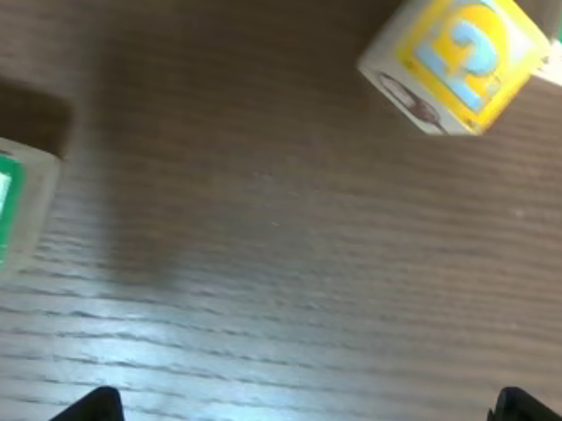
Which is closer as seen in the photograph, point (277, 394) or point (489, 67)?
point (489, 67)

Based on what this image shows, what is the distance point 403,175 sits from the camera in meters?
0.164

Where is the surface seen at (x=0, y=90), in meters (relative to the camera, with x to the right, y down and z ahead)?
(-0.073, -0.031, 0.147)

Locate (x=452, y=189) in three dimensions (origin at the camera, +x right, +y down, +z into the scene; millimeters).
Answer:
(53, -6, 167)

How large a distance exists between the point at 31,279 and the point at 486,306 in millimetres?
137

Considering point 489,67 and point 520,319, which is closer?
point 489,67

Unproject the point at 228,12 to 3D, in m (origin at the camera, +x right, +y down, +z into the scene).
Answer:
(-0.014, -0.054, 0.152)

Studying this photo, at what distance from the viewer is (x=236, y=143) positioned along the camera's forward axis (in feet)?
0.514

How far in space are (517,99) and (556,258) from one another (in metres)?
0.053

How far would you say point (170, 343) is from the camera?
6.37 inches

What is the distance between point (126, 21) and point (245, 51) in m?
0.032

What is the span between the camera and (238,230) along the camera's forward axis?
160 mm

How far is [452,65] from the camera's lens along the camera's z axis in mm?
131

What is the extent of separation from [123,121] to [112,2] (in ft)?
0.101

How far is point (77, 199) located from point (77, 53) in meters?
0.039

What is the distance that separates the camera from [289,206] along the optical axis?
0.161m

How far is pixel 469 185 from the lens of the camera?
0.550 ft

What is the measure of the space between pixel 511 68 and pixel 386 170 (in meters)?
0.046

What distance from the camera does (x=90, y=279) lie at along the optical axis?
0.156 m

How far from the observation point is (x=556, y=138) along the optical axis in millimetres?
169

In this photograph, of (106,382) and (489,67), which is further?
(106,382)
